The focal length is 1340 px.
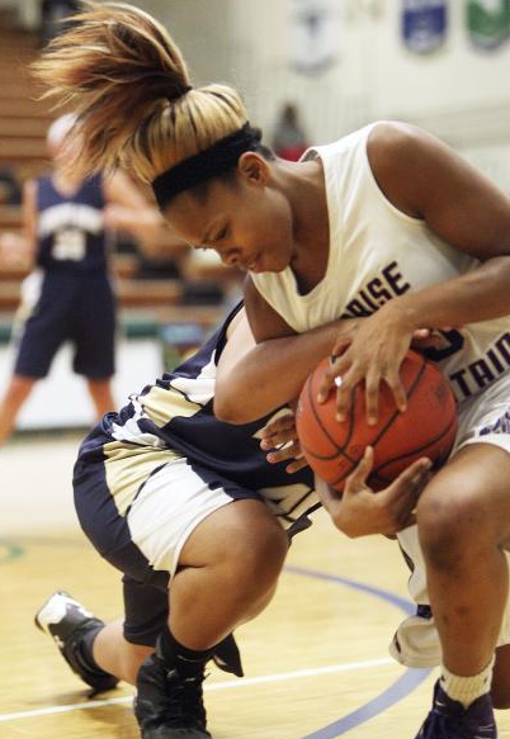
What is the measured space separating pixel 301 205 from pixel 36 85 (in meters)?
0.67

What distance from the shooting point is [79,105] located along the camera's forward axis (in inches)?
99.4

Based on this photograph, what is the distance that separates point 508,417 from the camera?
92.6 inches

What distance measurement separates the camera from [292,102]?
1487 cm

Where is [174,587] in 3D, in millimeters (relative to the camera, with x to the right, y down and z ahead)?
(-155, 420, 2583)

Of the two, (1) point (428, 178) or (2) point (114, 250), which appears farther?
(2) point (114, 250)

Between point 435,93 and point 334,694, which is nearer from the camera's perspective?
point 334,694

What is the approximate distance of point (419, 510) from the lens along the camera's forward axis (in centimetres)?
223

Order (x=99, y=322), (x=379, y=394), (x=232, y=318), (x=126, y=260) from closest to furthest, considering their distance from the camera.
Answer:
1. (x=379, y=394)
2. (x=232, y=318)
3. (x=99, y=322)
4. (x=126, y=260)

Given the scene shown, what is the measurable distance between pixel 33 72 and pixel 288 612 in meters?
2.12

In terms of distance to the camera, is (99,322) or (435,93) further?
(435,93)

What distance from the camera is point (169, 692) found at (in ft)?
8.73

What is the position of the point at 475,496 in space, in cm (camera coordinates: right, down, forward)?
(36, 21, 218)

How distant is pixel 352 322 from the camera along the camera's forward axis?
2424 millimetres

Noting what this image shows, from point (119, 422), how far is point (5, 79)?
12.7 meters

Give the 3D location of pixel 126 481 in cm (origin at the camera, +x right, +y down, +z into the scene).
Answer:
(-27, 23, 277)

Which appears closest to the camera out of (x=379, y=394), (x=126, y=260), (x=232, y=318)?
(x=379, y=394)

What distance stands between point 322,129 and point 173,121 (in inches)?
494

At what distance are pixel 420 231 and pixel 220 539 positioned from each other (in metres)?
0.69

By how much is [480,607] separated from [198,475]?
2.39 ft

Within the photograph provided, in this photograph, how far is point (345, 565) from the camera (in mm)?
4885

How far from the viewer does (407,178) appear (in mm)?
2392

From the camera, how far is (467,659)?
2269 mm
